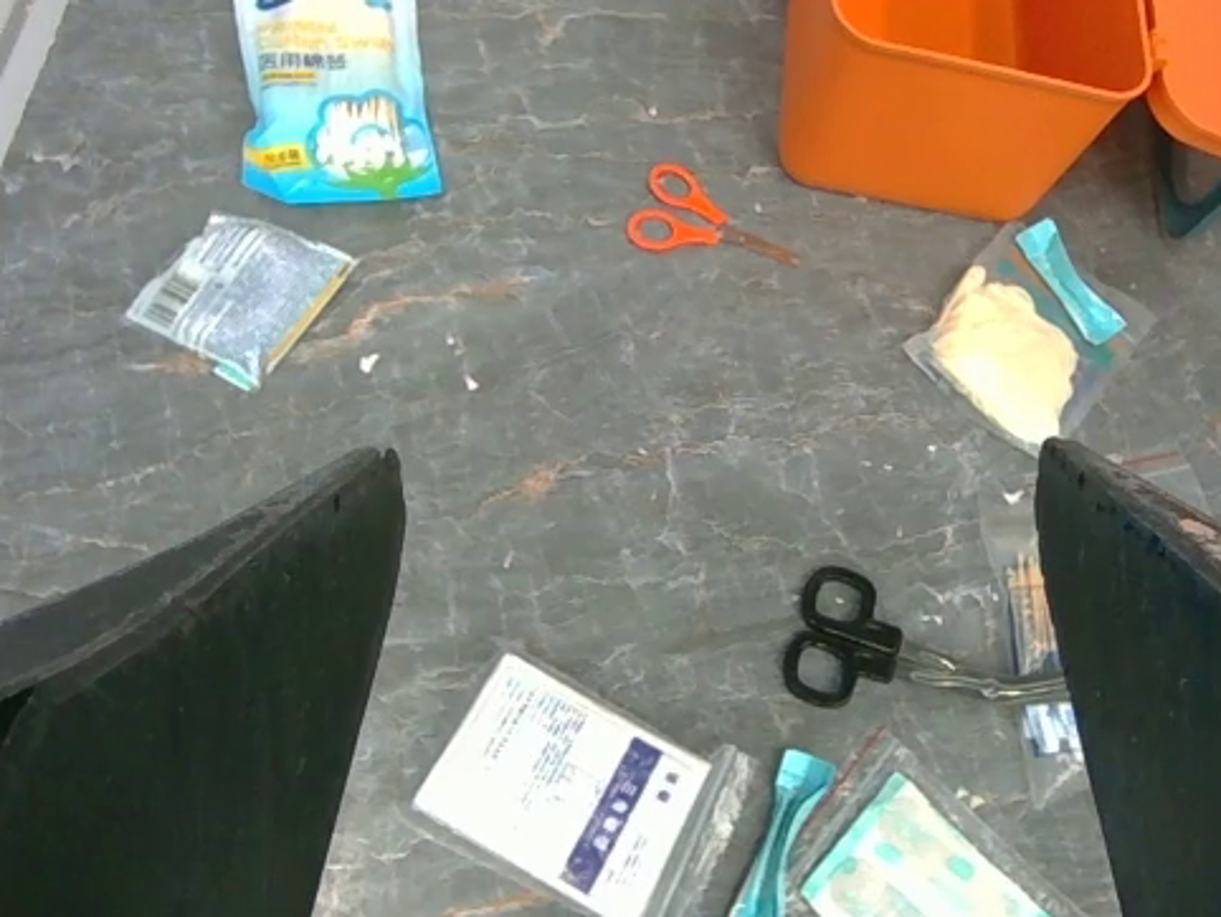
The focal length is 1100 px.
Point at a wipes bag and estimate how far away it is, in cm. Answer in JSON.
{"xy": [335, 145], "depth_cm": 53.3}
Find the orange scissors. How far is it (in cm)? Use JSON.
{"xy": [654, 229], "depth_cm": 56.6}
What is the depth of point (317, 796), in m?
0.12
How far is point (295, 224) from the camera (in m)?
0.53
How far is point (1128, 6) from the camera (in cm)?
53.7
